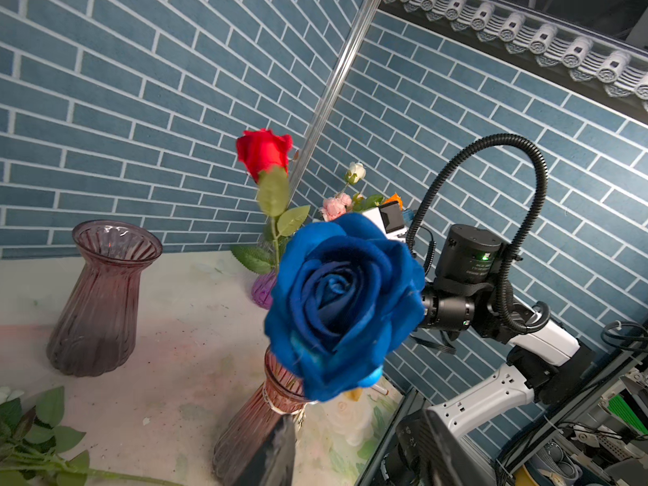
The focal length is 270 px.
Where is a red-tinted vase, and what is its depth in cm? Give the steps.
Location: (92, 338)
Edges: (87, 375), (121, 222)
Size in pixels = √((121 − 87)² + (375 − 222)²) = 157 px
Real size ≈ 22.6 cm
Depth = focal length × real size ÷ size in pixels = 270 × 22.6 ÷ 157 = 38.9 cm
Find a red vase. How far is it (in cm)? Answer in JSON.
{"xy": [278, 399], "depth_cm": 35.5}
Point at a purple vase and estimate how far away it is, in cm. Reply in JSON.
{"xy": [259, 294], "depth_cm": 77.7}
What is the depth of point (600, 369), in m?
0.648
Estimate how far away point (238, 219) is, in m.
0.925
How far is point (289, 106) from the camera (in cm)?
82.5
